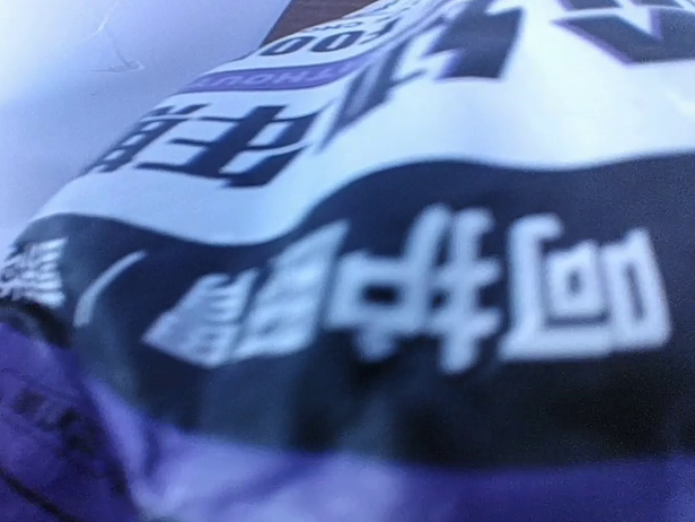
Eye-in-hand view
(1) depth from camera for the point at (26, 217)
Tell me briefly.
Solution: That's 44.9 cm.
(2) What's the distance between the point at (64, 74) and the point at (116, 85)? Tell me briefly.
Solution: approx 8.0 cm
(3) Are the camera and the point at (64, 74) less than 70 cm apart?
Solution: Yep
(4) The point at (26, 217) and the point at (104, 125): distance? Tell me briefly.
Solution: My estimate is 19.7 cm.
(5) Estimate, in the real 3D scene, the distance from the point at (230, 7) to the point at (95, 27). Tell me briefly.
Solution: Estimated: 19.6 cm.
(6) Estimate the distance from the camera to the point at (116, 85). Tell me briefly.
Solution: Maybe 42.9 cm.
